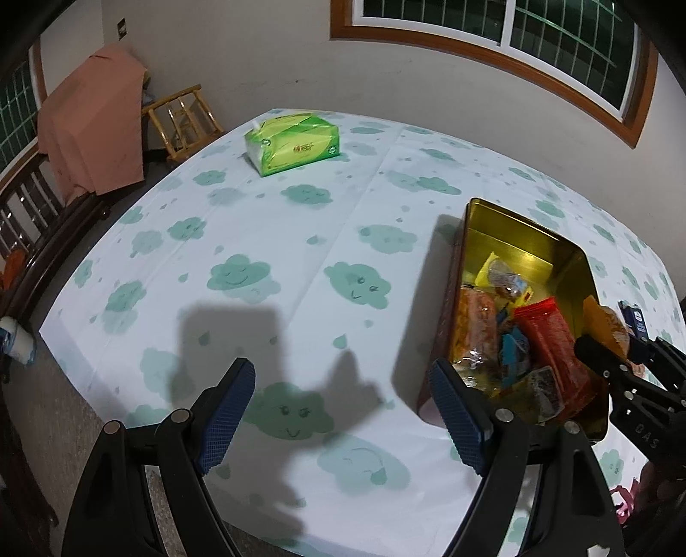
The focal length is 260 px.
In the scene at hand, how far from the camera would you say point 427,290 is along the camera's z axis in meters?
0.244

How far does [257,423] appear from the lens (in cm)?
17.2

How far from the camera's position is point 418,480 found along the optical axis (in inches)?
5.87

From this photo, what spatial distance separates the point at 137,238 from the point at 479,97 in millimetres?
1257

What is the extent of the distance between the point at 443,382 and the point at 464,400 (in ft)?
0.050

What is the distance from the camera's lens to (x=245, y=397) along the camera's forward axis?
0.094 meters

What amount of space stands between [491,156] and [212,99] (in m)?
1.614

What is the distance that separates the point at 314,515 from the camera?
0.134 metres

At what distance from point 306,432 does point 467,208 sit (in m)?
0.258

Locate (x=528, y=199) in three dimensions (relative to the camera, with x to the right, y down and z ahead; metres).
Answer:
(0.329, -0.164, 0.362)

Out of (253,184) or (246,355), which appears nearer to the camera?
(246,355)

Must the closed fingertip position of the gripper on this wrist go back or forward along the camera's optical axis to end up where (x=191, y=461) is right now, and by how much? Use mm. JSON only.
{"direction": "back", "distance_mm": 78}

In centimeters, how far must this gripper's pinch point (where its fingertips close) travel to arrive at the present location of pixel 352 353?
7.9

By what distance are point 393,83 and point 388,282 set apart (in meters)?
1.129

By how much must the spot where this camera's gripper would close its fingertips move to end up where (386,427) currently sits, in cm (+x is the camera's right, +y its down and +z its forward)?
(3.3, 6.4, 4.3)

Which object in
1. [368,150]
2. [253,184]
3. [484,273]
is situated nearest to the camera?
[484,273]

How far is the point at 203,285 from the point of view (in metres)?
0.243

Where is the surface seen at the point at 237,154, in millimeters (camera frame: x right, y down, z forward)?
(-192, -252, 411)

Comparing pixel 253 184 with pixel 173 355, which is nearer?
pixel 173 355

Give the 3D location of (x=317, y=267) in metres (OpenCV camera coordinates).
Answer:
(-0.024, -0.024, 0.257)

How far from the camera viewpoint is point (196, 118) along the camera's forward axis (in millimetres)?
1253

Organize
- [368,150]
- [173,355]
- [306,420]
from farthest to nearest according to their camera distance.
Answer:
[368,150] > [173,355] > [306,420]

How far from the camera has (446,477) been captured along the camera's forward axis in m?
0.148

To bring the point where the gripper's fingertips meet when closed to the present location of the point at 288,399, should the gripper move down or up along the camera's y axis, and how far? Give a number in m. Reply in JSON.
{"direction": "down", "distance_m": 0.046}

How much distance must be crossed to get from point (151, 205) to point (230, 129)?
1373mm

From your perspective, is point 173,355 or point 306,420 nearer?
point 306,420

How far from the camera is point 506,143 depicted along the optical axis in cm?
88.8
